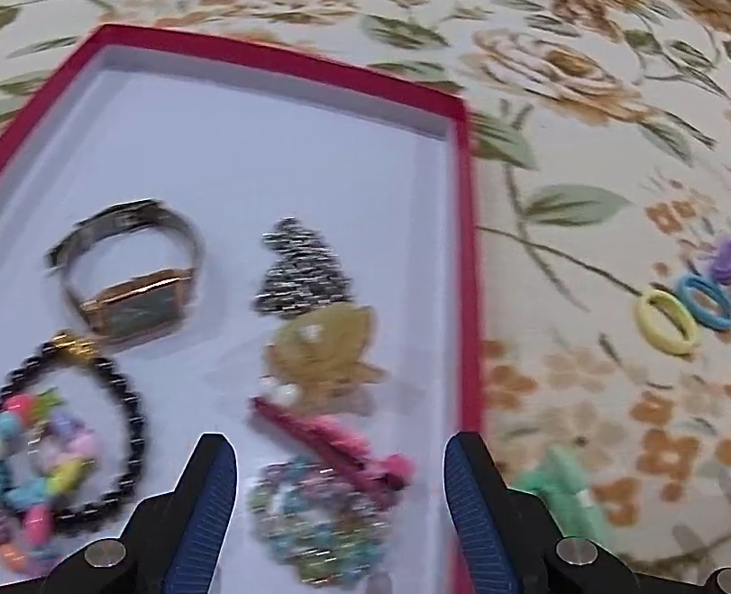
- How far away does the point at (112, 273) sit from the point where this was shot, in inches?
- 8.2 in or so.
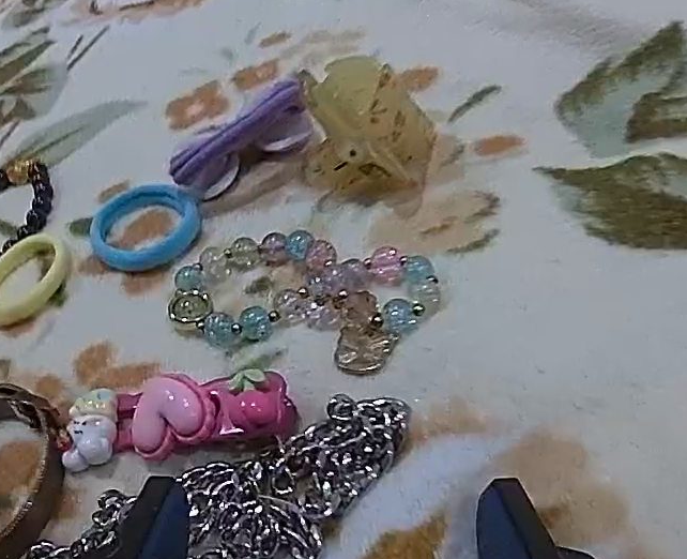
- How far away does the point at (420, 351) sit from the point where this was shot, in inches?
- 5.8 in or so.
